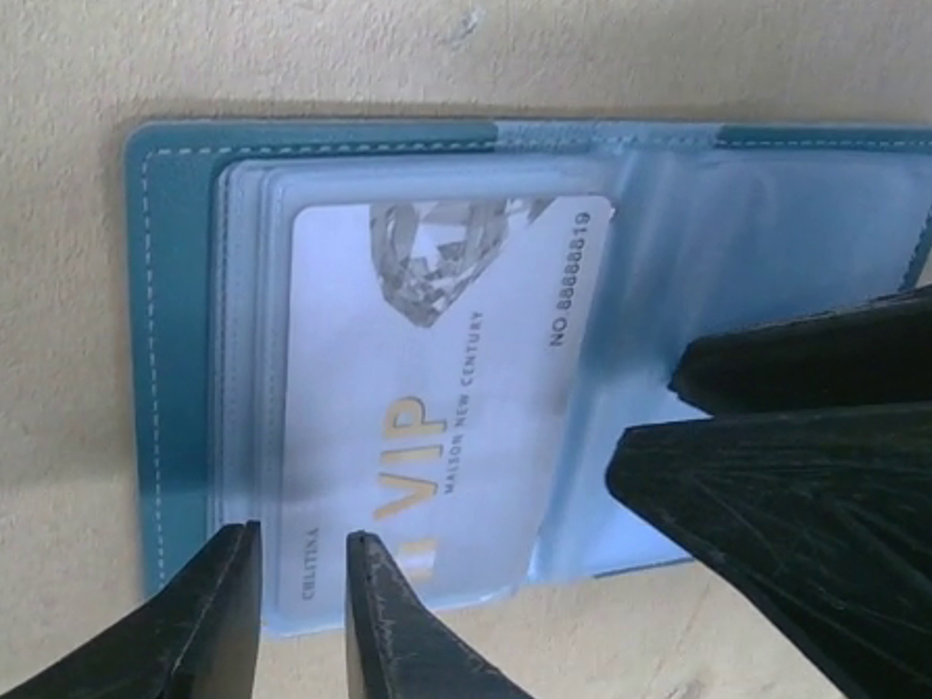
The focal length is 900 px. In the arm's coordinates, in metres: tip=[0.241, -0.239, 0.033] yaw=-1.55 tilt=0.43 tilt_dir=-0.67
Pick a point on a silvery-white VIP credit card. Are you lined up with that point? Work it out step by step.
Silvery-white VIP credit card: pixel (443, 286)
Going straight down, the gripper lands at: (279, 493)
Error right in the image ≈ 0.029 m
Error up in the image ≈ 0.037 m
Image right, in the arm's axes = (cos(yaw), sin(yaw)) = (cos(-1.55), sin(-1.55)) = (0.021, -1.000)
Image up, in the arm's axes = (-sin(yaw), cos(yaw)) = (1.000, 0.021)
Move = error right · image right + error up · image up = 0.029 · (0.021, -1.000) + 0.037 · (1.000, 0.021) = (0.038, -0.028) m
Target = tip + move = (0.241, -0.239) + (0.038, -0.028) = (0.279, -0.267) m
Length of the move = √(0.038² + (-0.028)²) = 0.047 m
Lined up (within 0.02 m)? 0.047 ≥ 0.02, so no
